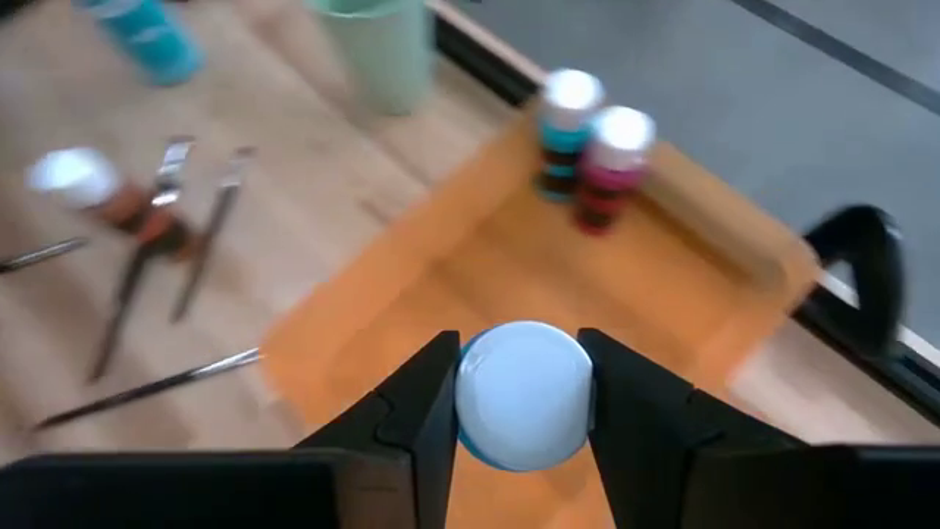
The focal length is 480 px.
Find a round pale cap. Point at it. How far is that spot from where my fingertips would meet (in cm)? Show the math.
Where the fingertips would meet: at (526, 346), depth: about 10.9 cm
Round pale cap: at (525, 396), depth: about 8.8 cm
Ahead = object depth - fingertip depth = 8.8 - 10.9 = -2.1 cm
Right of the fingertips: about -0.2 cm
Down from the fingertips: about 0.6 cm
Total distance = sqrt(ahead^2 + right^2 + down^2) = sqrt((-2.1)^2 + (-0.2)^2 + 0.6^2) = 2.2 cm
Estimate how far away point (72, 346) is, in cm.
32.4
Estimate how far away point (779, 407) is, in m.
0.29
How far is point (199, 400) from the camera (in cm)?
30.6
